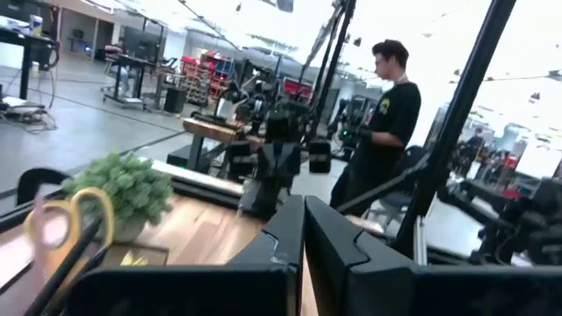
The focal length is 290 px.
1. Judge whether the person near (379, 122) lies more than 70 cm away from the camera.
Yes
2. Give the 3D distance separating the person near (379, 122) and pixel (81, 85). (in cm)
542.5 cm
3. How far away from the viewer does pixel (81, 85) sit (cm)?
500.9 cm
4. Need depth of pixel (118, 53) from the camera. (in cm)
471.9 cm
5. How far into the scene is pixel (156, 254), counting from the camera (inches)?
15.5 in
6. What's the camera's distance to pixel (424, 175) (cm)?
66.4 cm
